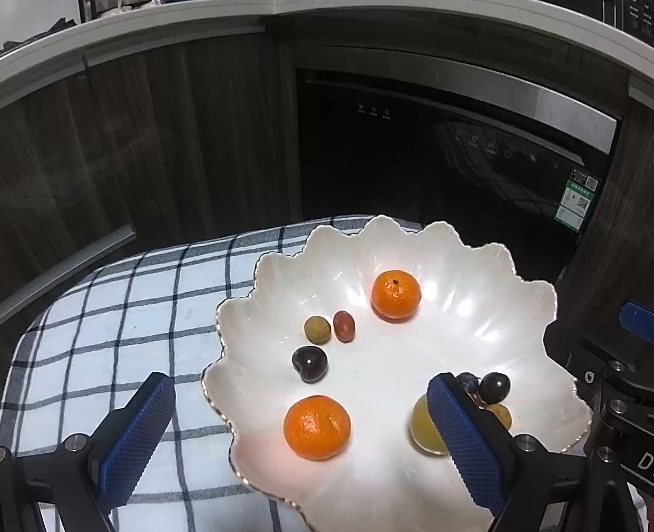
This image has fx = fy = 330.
Could you check which is nearer to the camera, point (394, 417) or the white scalloped bowl located at (489, 291)?
point (394, 417)
Could you check which is nearer to the camera, the dark plum located at (493, 386) or point (388, 139)?
dark plum located at (493, 386)
Could you check which is nearer to the camera, the dark cherry located at (310, 363) or the checked cloth located at (115, 328)?
dark cherry
Could you check which is nearer to the camera, point (319, 370) or point (438, 328)?
point (319, 370)
